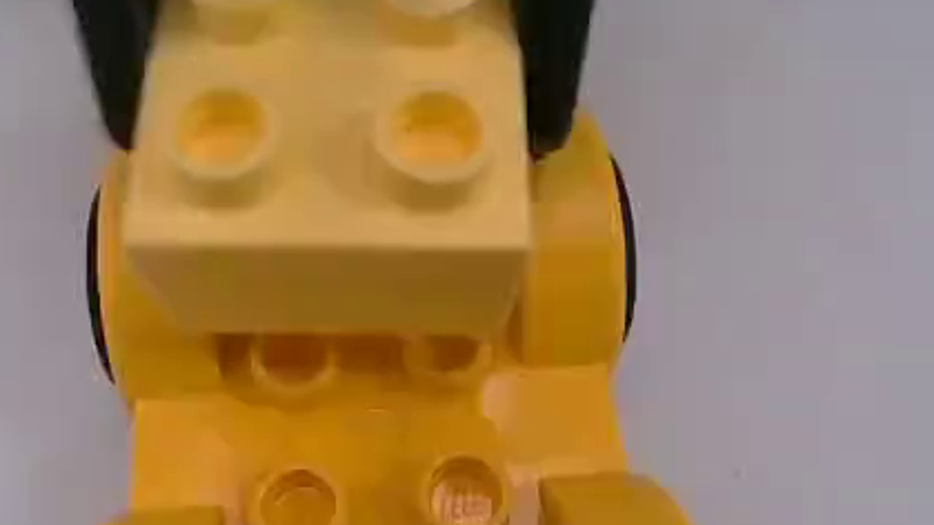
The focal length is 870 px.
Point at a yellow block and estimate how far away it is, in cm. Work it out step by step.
Pixel: (328, 167)
Endpoints: (139, 118), (524, 121)
Span in pixels = √((524 - 139)² + (121 - 118)²) = 385 px
True span ≈ 3.2 cm
Depth = focal length × true span / span in pixels = 870 × 3.2 / 385 = 7.2 cm
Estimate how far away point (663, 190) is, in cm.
13.4
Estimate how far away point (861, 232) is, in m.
0.130
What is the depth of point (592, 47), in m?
0.148
